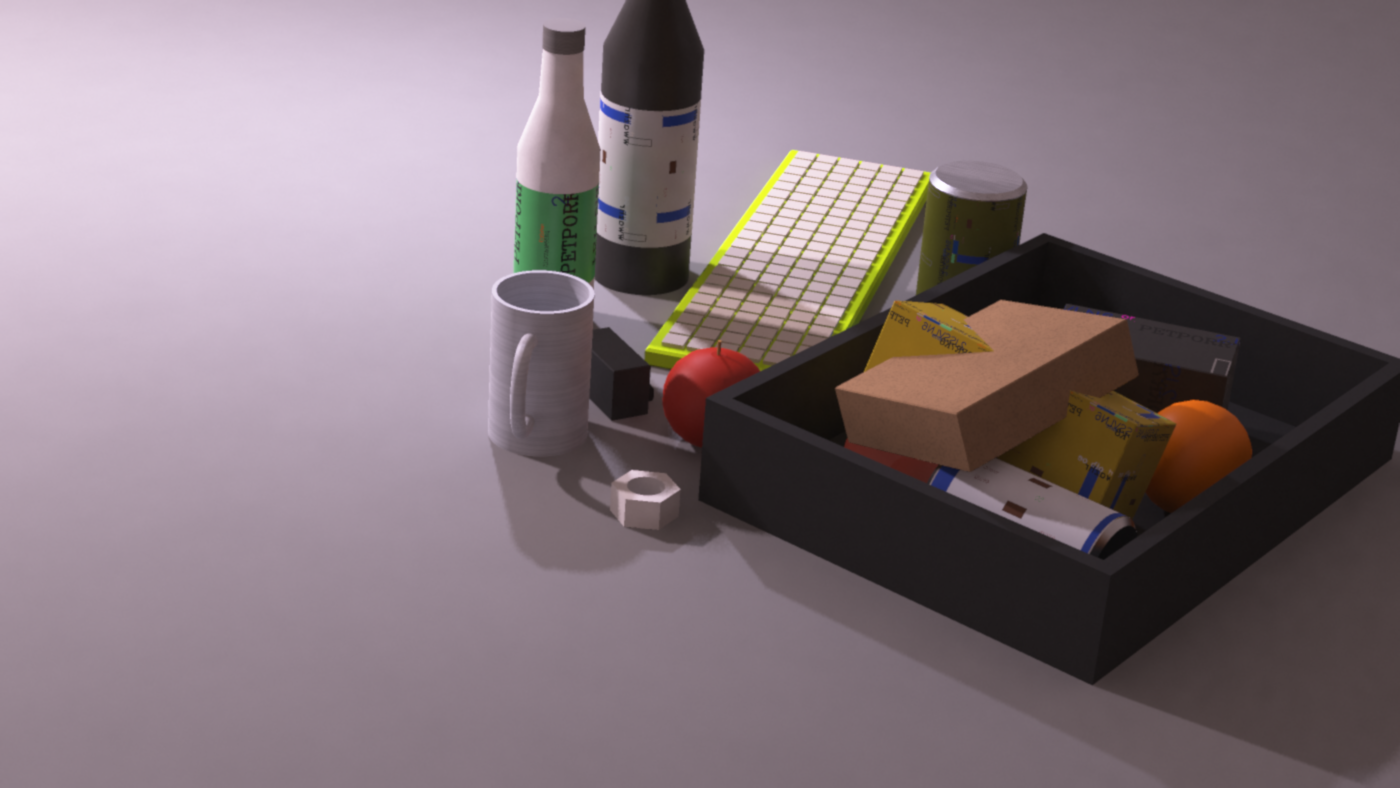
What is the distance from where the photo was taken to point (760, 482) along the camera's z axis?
1.514 m

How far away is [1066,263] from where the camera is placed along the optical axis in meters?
1.784

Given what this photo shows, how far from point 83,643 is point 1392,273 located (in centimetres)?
113.1

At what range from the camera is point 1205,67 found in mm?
2414

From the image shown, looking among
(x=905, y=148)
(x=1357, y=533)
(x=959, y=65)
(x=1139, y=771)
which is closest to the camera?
(x=1139, y=771)

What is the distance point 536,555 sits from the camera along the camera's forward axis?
4.858 ft

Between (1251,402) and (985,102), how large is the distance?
64.0cm

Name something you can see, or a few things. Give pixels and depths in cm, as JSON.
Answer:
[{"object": "keyboard", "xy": [797, 261], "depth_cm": 187.7}, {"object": "box", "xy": [988, 387], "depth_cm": 145.2}]

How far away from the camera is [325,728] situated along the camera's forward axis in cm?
130.4

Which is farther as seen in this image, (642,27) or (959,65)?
(959,65)

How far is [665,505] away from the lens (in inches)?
59.67

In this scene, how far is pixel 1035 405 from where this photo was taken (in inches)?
57.62

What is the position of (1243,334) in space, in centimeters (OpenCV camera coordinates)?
(38.8, -4.2, 170.5)

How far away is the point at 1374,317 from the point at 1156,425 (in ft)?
1.572

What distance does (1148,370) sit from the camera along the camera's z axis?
162.2 centimetres

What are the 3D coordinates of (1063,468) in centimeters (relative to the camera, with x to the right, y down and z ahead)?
(22.5, 4.6, 148.1)

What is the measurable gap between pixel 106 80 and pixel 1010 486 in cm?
108.6

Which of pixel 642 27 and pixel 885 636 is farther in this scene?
pixel 642 27
